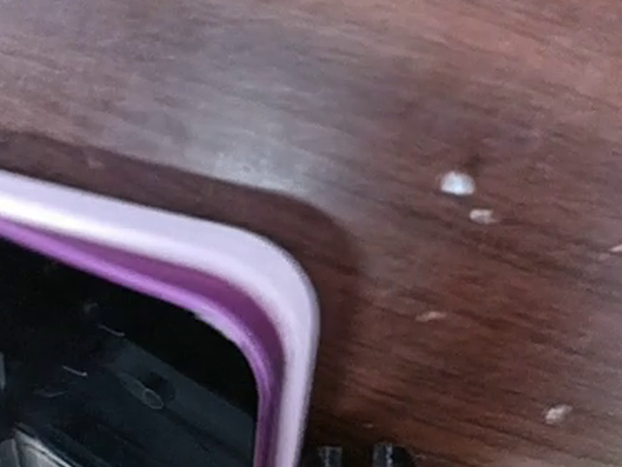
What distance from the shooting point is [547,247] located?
0.07 m

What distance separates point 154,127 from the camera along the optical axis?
3.19 inches

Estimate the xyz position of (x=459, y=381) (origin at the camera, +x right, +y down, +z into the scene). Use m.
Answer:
(0.023, 0.024, 0.087)

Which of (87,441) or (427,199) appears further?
(87,441)

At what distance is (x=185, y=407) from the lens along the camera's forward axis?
95 mm

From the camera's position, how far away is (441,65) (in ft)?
0.23

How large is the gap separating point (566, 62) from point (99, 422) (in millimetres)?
103

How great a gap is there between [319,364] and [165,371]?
0.03 meters

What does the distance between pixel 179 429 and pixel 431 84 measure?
7.3 cm

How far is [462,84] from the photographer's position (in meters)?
0.07

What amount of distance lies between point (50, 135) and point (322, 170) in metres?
0.05

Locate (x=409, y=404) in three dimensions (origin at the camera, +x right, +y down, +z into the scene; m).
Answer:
(0.016, 0.029, 0.090)

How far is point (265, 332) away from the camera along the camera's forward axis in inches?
3.03

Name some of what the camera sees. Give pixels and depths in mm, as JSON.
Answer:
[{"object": "lilac case", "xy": [277, 326], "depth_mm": 79}]

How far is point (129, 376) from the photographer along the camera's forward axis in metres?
0.10

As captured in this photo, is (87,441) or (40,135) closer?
(40,135)

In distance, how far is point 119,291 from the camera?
0.289 feet
